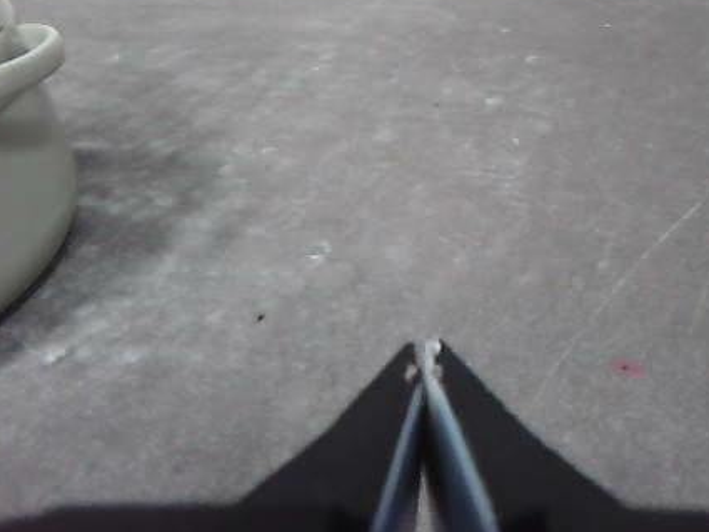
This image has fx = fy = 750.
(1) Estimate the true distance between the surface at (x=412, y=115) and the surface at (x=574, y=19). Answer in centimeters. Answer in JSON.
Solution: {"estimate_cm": 23.0}
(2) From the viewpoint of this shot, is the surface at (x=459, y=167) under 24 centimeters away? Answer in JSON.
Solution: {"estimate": false}
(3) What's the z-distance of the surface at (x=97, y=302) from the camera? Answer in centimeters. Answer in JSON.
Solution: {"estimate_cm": 36.6}
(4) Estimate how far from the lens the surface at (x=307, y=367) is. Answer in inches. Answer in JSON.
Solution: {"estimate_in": 12.4}
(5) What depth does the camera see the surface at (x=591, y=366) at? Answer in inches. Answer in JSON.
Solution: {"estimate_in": 11.6}
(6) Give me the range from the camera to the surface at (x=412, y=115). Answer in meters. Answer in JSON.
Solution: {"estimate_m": 0.499}
